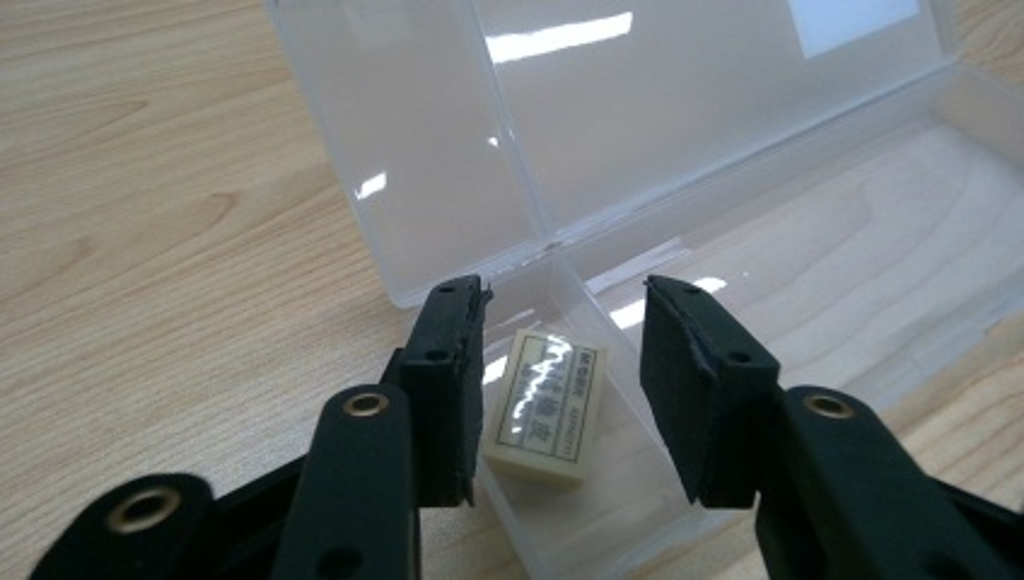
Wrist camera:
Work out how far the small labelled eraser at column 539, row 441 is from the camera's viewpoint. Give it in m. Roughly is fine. 0.12 m.
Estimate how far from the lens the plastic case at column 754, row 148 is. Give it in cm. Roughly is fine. 16 cm.
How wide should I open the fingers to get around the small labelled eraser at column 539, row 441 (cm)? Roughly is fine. 2 cm.
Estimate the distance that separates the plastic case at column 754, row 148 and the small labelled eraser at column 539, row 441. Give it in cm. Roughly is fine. 11 cm.
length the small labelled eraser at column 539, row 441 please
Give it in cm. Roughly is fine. 3 cm.
